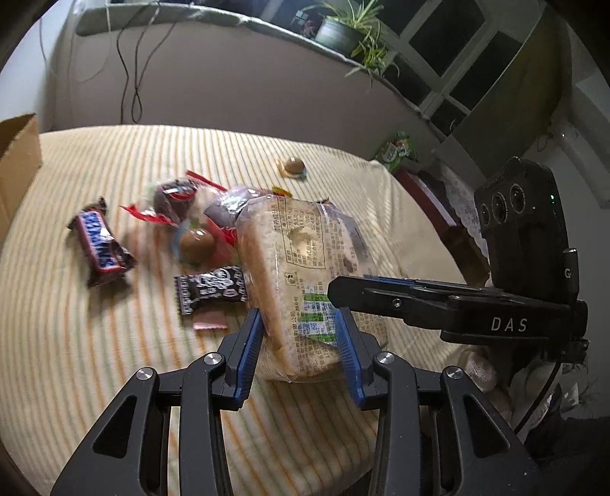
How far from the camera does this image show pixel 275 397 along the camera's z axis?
0.134 metres

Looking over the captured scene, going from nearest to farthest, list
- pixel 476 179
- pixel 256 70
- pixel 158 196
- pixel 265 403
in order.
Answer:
pixel 265 403
pixel 158 196
pixel 256 70
pixel 476 179

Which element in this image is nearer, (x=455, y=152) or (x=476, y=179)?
(x=455, y=152)

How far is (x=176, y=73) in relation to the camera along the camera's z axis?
37.6cm

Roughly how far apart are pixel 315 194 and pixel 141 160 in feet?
0.706

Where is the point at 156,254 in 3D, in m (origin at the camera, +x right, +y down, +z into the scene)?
(-0.111, 0.002, 0.155)

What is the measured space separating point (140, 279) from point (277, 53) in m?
0.610

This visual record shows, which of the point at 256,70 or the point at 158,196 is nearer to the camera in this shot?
the point at 158,196

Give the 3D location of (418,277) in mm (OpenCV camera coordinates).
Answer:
(156, 34, 283)

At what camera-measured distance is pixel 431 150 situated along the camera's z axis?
39.91 inches

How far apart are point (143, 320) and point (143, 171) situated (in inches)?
6.16

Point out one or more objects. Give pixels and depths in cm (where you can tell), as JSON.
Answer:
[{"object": "potted plant", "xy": [343, 30]}, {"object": "round brown jelly cup", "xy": [291, 166], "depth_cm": 28.8}, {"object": "clear-wrapped bread pack", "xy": [300, 289]}, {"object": "dark candy wrapper", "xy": [212, 292], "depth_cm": 14.3}]

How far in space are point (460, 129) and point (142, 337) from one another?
146.3cm

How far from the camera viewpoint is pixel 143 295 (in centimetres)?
13.2

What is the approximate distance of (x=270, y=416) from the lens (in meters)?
0.123

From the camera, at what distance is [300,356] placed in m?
0.099

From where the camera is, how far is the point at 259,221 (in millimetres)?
121

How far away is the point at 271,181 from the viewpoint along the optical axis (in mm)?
271
